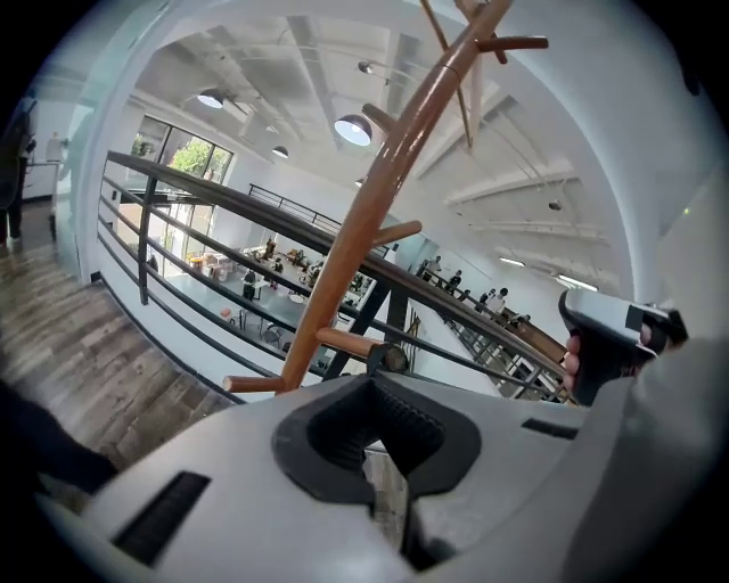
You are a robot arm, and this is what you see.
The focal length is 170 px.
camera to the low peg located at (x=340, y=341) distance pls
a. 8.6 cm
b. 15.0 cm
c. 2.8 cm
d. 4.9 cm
b
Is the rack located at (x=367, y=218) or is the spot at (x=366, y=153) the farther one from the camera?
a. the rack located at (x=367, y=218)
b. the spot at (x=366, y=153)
b
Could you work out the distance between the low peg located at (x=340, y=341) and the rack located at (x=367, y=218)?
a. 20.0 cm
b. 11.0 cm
b
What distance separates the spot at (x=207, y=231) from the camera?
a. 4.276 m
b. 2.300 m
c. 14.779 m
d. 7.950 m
a
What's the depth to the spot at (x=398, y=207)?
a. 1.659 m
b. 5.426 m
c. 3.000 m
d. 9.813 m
b
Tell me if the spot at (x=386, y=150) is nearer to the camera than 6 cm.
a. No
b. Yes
a
